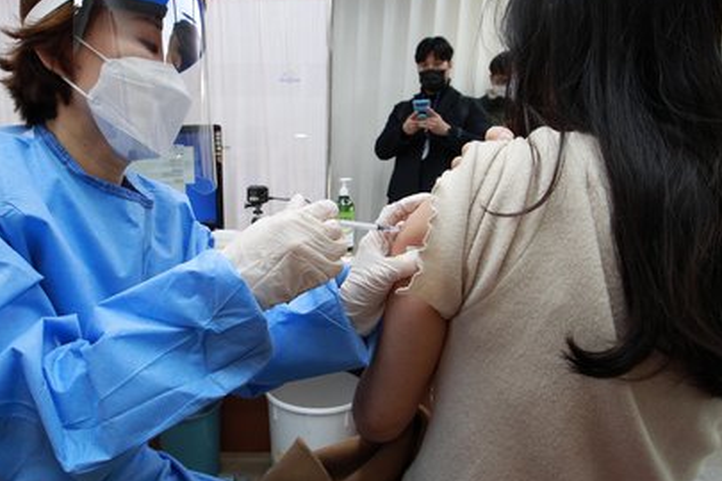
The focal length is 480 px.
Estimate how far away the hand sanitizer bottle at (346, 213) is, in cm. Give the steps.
Edge pixels: (343, 177), (351, 248)
Real span ≈ 31.4 cm
Span in pixels = √((351 − 343)² + (248 − 177)²) = 71 px
Distance from the camera = focal length × real span / span in pixels = 480 × 31.4 / 71 = 212.3 cm
